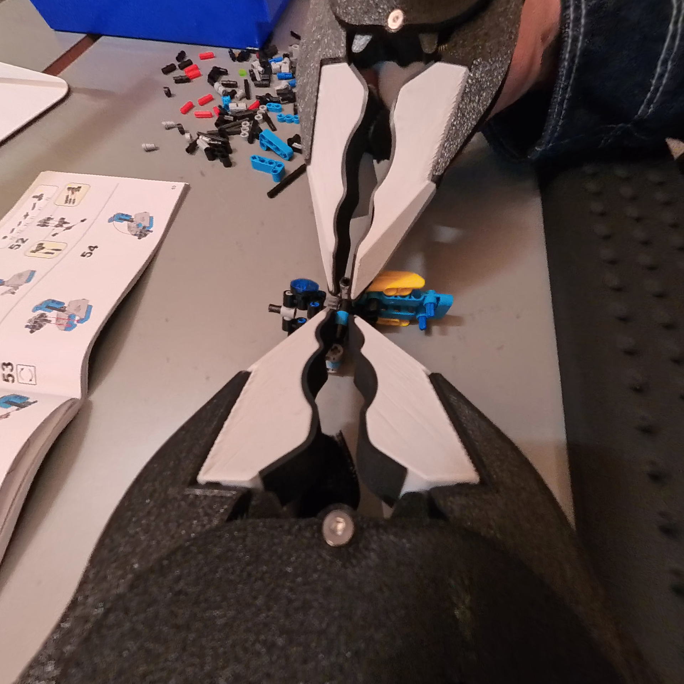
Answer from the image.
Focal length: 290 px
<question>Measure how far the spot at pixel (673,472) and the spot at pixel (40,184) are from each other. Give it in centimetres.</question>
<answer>46.2</answer>
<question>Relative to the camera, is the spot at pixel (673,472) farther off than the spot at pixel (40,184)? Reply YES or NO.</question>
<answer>NO</answer>
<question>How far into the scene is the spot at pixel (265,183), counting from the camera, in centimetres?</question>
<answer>24.3</answer>
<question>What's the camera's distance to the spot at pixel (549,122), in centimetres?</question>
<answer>20.2</answer>
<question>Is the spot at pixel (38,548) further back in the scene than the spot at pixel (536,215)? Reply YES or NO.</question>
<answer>NO</answer>
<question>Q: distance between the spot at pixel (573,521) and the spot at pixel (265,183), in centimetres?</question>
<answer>30.5</answer>
